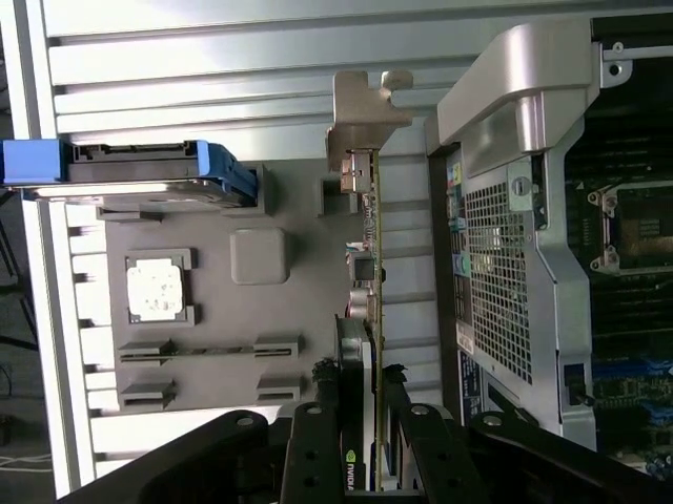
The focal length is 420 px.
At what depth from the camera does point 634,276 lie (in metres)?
0.341

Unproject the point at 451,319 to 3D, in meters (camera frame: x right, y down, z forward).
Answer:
(0.096, 0.052, 0.342)

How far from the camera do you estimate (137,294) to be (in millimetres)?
334

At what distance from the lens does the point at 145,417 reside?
362mm

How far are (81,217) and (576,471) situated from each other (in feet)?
1.274

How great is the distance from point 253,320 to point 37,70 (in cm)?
28.1

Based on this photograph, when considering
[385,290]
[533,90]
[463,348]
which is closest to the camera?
[533,90]

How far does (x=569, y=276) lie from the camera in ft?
0.627

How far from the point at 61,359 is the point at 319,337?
22.7cm

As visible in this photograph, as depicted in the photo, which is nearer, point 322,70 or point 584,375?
point 584,375

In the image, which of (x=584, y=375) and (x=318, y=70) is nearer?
(x=584, y=375)

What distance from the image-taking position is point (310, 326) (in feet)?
1.164

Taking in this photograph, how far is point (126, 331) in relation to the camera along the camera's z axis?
0.348 meters

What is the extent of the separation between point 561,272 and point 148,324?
30.1cm

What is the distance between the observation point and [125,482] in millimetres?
72

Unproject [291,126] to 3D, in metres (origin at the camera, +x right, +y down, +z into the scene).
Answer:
(-0.037, -0.111, 0.351)

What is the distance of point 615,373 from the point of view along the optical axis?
345mm
